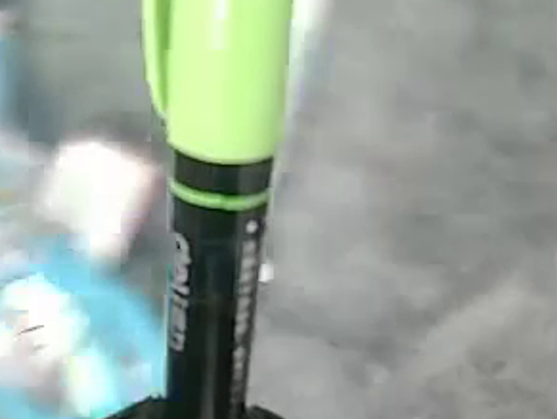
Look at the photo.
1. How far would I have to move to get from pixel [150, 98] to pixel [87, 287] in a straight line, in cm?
about 4.5cm
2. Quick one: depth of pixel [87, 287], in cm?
about 19.2cm
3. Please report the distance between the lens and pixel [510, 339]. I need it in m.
about 0.200m
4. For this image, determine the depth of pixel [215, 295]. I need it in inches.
about 4.3in
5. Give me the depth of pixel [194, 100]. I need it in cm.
about 10.0cm
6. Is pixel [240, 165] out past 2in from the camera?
yes
